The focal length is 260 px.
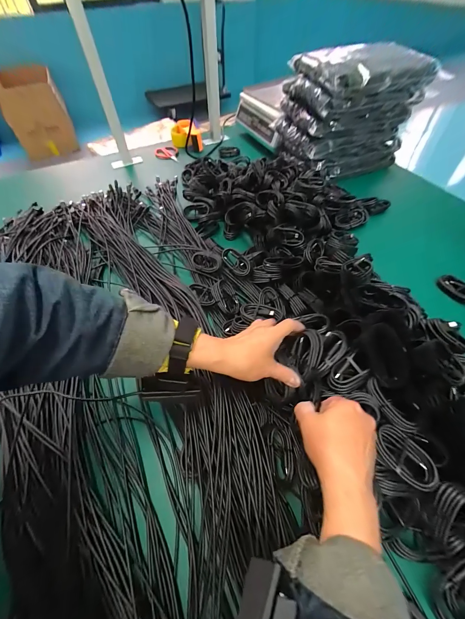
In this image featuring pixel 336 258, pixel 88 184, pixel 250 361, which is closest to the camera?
pixel 250 361

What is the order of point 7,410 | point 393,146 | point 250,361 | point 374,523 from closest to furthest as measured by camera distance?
1. point 374,523
2. point 250,361
3. point 7,410
4. point 393,146

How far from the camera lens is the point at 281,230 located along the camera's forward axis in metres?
0.567

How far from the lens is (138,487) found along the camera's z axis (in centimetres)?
35.1

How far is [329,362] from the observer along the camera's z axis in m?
0.352

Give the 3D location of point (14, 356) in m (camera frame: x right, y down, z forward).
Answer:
(-0.189, 0.040, 0.228)

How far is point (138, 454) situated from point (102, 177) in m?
0.976

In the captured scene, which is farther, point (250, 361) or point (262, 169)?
point (262, 169)

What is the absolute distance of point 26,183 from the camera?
1001 mm

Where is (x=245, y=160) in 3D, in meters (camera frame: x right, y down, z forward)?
(0.041, -0.468, 0.823)

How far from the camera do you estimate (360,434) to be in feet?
0.848

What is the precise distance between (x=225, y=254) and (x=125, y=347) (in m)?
0.335

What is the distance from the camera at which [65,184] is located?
3.306ft

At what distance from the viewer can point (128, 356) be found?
0.890ft

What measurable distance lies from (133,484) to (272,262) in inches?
16.21

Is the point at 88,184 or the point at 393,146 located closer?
the point at 393,146

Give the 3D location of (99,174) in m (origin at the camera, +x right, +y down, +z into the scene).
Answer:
(-0.488, -0.498, 0.966)

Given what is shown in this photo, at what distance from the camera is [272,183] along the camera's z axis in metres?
0.653

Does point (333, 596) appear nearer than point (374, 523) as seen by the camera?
Yes

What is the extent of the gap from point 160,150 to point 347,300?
2.945ft

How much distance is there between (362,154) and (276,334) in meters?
0.741

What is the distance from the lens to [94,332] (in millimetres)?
253

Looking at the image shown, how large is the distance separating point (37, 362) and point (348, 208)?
2.267 feet
